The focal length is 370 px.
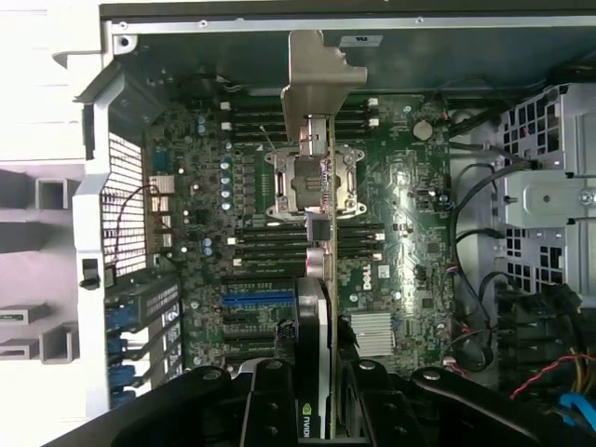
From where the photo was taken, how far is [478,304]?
36.4 centimetres

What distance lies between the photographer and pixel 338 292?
0.382 meters

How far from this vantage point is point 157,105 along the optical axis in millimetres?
314

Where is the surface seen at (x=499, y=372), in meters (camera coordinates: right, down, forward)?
(0.194, 0.138, 0.347)

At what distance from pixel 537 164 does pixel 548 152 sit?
13 mm

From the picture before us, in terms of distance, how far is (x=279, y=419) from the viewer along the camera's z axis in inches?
3.08

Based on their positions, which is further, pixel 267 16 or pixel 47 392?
pixel 47 392

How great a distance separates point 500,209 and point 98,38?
12.89 inches

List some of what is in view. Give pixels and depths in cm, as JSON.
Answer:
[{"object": "gpu", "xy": [321, 234], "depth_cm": 14.6}]

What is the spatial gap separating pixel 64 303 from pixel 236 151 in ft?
0.806

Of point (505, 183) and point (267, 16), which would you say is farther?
point (505, 183)

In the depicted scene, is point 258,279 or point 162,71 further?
point 258,279

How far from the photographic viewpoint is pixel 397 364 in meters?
0.385

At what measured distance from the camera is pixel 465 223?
396mm

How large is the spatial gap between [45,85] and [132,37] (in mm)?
236

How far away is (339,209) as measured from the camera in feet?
1.232

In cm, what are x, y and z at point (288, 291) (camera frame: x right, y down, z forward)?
(-0.9, 6.6, 38.0)

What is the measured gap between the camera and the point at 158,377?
1.007 ft
